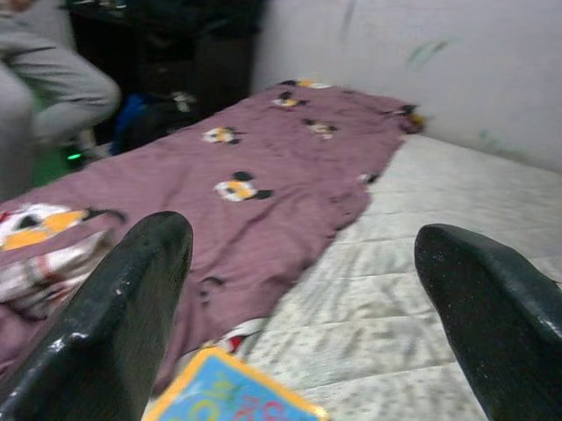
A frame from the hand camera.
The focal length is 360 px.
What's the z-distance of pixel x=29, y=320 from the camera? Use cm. The range from the camera to pixel x=29, y=320 is 48.2cm.
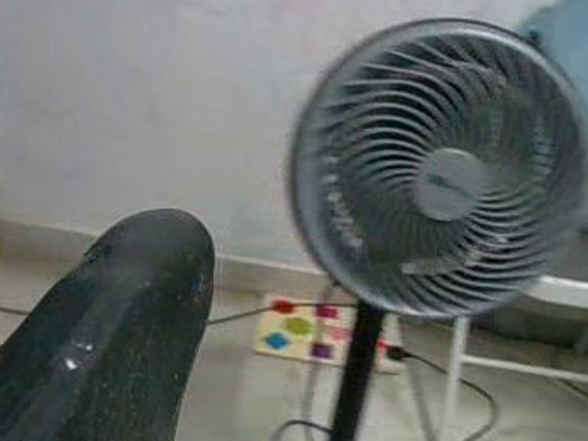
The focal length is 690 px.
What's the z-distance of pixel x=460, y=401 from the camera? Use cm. The range from the camera to pixel x=460, y=401 is 128.4cm.
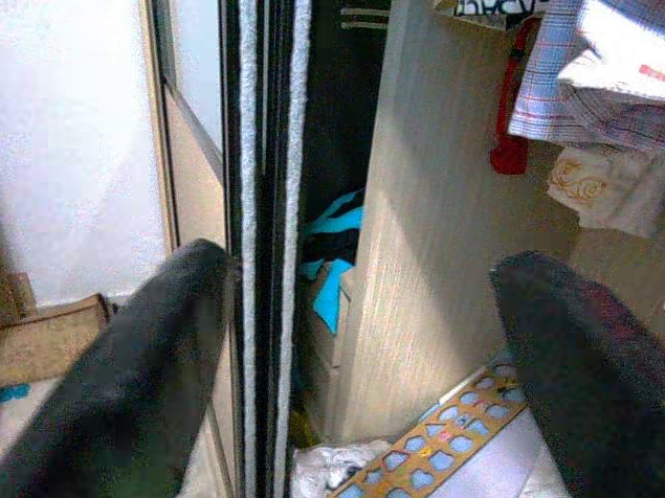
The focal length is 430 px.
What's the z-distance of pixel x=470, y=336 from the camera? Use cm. The range from the camera to pixel x=470, y=336 is 64.0cm.
